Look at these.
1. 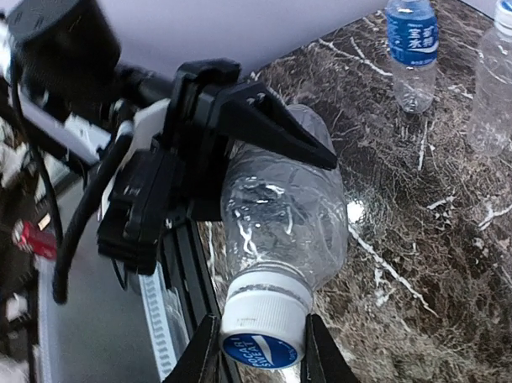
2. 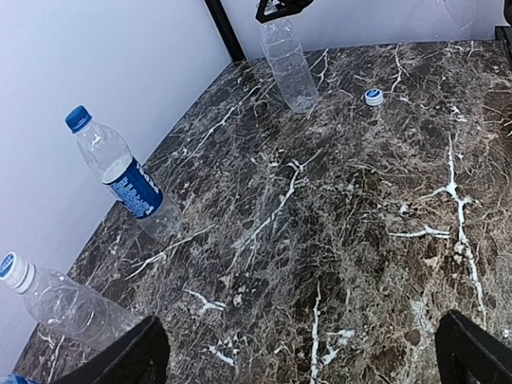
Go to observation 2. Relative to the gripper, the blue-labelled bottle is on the left.
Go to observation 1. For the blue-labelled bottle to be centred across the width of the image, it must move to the left.
